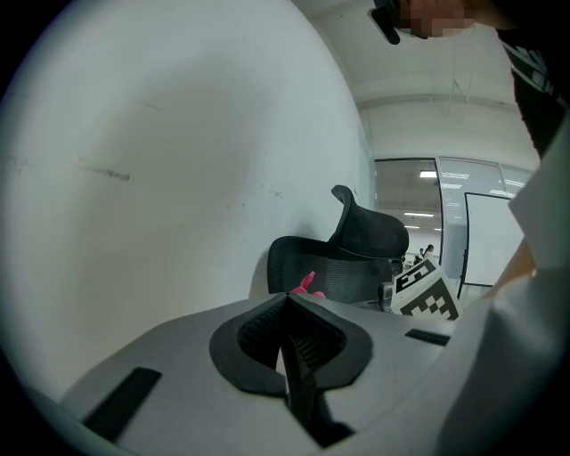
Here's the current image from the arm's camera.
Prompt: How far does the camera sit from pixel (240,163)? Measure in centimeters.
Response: 21.8 centimeters.

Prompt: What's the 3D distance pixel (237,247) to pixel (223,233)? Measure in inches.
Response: ~1.4 inches

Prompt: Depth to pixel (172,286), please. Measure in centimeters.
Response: I'd estimate 14.5 centimeters.

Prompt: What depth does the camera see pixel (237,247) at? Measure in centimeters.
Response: The depth is 22.7 centimeters.

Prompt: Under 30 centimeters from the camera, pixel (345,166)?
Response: no

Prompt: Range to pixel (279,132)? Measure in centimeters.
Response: Roughly 28.3 centimeters from the viewpoint.

